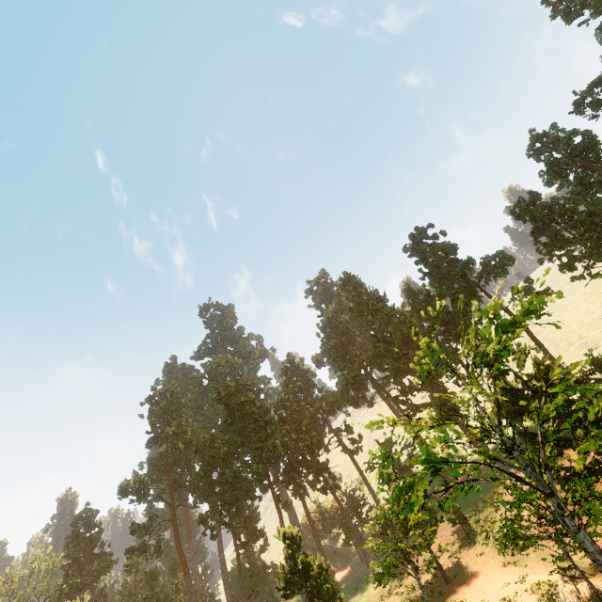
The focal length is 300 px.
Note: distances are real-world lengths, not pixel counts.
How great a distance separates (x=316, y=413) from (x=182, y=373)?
37732mm

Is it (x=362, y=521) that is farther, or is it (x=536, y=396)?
(x=362, y=521)

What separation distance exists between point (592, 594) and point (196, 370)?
241ft

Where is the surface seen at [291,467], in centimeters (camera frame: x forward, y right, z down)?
(4006, -131, 2210)

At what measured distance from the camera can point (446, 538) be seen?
29.7 meters

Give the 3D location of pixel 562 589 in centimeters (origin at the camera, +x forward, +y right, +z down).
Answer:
(1712, 1485, 1640)

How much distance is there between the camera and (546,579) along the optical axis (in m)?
18.3

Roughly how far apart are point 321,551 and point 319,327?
31.6m

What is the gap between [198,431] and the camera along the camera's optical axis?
165 feet

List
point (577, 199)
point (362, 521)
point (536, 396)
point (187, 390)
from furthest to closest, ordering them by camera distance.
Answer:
point (187, 390) > point (362, 521) > point (577, 199) > point (536, 396)

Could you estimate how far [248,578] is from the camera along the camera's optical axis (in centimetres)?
4584

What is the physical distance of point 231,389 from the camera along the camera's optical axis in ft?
155

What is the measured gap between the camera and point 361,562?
4034cm

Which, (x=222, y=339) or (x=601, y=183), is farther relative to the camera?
(x=222, y=339)

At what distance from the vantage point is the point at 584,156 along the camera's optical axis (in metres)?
37.8

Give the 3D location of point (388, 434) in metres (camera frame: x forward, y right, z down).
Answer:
(71.19, 20.58, 31.48)

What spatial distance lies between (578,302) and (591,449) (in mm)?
75103

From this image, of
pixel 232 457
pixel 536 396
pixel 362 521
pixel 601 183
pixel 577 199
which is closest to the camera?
pixel 536 396

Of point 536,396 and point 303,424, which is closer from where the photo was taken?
point 536,396

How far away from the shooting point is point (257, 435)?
44.2 metres

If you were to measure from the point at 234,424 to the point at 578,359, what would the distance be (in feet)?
172

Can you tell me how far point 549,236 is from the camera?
3522 cm

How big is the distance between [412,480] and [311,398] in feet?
127
